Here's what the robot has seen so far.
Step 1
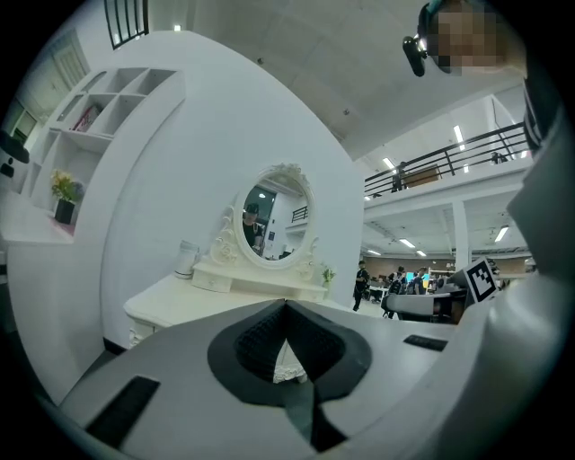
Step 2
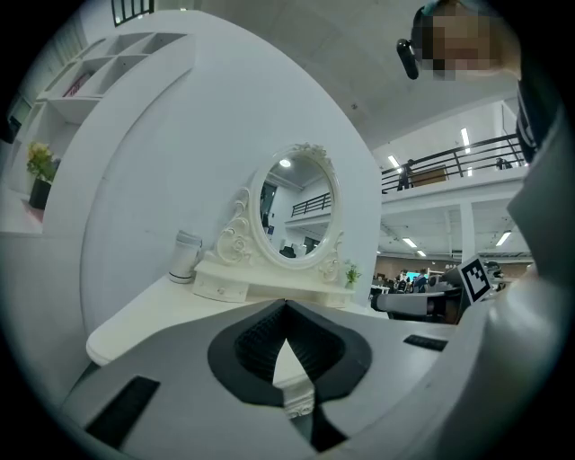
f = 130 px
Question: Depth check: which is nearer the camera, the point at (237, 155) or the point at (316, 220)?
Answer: Should be the point at (237, 155).

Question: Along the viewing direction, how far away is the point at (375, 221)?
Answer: It's 109.3 cm away.

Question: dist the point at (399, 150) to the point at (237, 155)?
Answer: Somewhere around 631.9 cm.

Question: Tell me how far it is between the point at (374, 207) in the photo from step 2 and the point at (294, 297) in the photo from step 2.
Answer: Straight line: 105.9 cm.

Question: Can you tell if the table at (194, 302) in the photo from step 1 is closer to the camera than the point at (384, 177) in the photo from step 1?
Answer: Yes

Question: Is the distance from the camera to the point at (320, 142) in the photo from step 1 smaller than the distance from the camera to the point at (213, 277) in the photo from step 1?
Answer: No

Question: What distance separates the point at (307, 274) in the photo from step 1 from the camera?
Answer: It's roughly 86.5 cm from the lens.

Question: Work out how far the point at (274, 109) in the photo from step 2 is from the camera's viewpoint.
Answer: I'd say 69.5 cm.

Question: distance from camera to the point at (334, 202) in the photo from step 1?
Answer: Maybe 112.6 cm.

